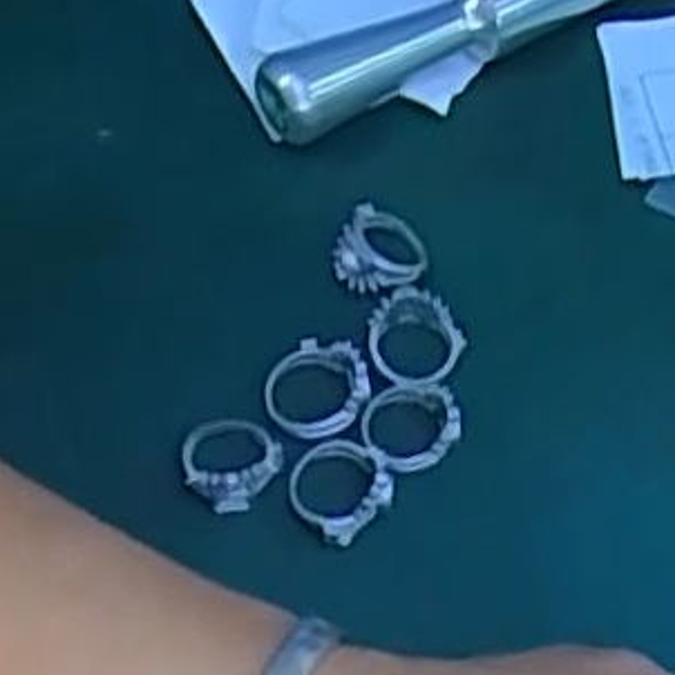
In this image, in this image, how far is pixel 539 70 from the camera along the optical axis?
0.374 m

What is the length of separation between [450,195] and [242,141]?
0.181ft

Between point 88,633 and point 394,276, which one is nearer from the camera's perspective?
point 88,633

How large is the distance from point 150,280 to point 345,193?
53 millimetres

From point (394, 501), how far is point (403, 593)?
21mm

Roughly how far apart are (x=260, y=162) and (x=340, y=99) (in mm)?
26

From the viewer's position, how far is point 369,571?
30.8cm

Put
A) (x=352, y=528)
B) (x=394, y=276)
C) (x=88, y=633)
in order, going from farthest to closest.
1. (x=394, y=276)
2. (x=352, y=528)
3. (x=88, y=633)

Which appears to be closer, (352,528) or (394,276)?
(352,528)

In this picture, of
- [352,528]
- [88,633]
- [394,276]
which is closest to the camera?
[88,633]

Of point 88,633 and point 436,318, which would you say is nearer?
point 88,633

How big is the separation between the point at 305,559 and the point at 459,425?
4.5 centimetres

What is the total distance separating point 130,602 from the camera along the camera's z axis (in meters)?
0.235

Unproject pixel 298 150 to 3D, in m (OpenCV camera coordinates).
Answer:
(-0.010, -0.046, 0.358)

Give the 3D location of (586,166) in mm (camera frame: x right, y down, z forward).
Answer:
(63, -43, 360)

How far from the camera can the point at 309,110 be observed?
35.2 centimetres

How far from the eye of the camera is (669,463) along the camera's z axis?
1.036ft

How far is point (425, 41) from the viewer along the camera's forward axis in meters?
0.361

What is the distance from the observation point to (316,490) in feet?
1.039

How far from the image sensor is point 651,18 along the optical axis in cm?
38.1

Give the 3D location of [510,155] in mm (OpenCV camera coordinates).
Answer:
(44, -47, 364)

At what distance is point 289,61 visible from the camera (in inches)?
13.93
